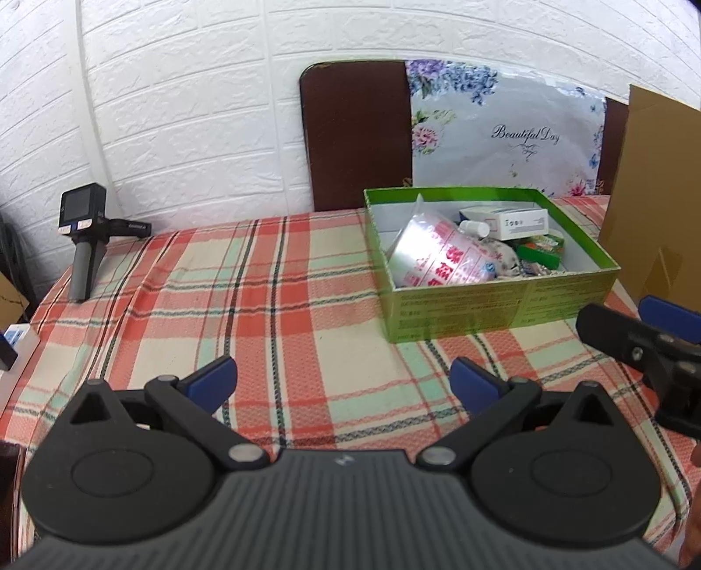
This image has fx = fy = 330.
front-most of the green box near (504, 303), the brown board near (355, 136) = the green box
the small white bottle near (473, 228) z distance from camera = 0.33 m
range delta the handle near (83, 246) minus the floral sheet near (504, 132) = -0.10 m
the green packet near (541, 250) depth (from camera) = 0.34 m
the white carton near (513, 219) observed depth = 0.33 m
